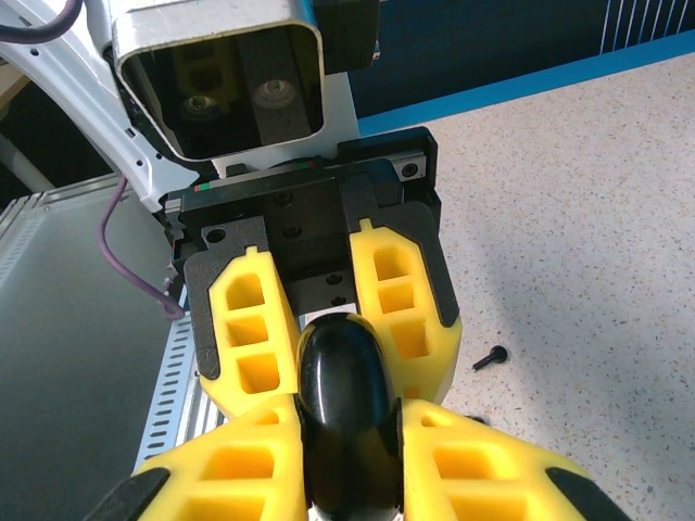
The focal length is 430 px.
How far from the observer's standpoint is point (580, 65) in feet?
2.155

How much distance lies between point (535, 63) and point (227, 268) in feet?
2.350

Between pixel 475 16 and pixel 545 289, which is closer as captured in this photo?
pixel 545 289

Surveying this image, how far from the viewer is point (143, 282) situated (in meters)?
0.364

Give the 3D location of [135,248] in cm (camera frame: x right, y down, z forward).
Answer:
(-32.1, -2.5, 63.4)

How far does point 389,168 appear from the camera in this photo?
149mm

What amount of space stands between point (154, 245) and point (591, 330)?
568 millimetres

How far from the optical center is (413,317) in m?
0.119

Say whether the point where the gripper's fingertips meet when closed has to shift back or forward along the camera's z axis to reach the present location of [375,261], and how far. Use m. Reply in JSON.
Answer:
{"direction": "forward", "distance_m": 0.037}

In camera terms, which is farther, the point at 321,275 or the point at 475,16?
the point at 475,16

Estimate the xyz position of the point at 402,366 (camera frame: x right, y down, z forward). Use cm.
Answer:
(1.4, 2.7, 11.3)

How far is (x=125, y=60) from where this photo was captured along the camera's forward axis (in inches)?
3.39

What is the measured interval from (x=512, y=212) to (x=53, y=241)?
28.29 inches

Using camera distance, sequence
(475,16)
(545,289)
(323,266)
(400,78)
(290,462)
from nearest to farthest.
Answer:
(290,462) → (323,266) → (545,289) → (475,16) → (400,78)

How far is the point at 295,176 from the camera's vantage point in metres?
0.147

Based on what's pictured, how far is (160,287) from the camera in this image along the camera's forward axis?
56.3cm

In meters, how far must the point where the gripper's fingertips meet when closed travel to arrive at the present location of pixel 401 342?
0.034

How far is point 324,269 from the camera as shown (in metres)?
0.165

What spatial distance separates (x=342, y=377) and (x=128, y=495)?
0.130 ft

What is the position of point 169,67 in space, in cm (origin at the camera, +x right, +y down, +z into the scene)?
(-3.9, -4.3, 9.1)

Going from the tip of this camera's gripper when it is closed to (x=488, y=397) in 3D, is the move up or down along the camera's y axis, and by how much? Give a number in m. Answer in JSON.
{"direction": "down", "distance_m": 0.079}

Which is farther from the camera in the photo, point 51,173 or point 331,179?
point 51,173

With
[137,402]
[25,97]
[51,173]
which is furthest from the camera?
[51,173]

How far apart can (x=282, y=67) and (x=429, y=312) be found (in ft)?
0.241

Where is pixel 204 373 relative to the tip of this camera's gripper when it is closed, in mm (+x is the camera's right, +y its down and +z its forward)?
(-40, -5, 21)

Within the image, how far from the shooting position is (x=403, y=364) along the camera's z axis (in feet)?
0.372

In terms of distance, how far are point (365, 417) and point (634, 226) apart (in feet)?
1.520
